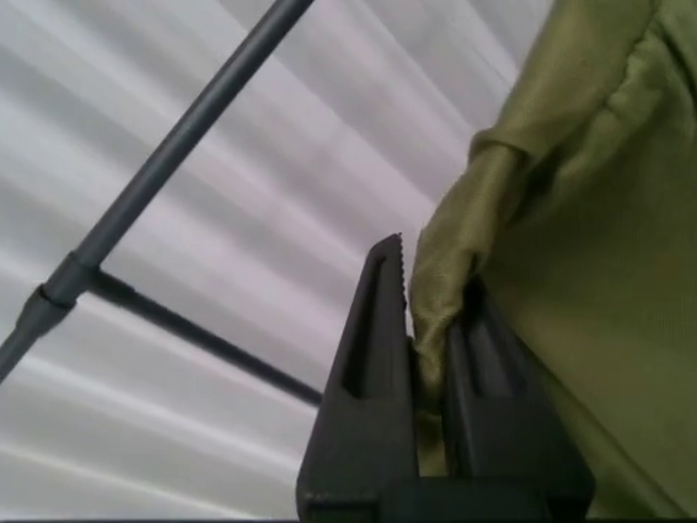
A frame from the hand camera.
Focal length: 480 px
**Guess how far point x=382, y=44 is from the lens.**
around 105.1cm

**If I'm looking through this camera, how far away is point x=39, y=250?**
around 93.2cm

**Is point x=267, y=451 nearer the camera than point x=225, y=182 is? Reply YES or NO.**
NO

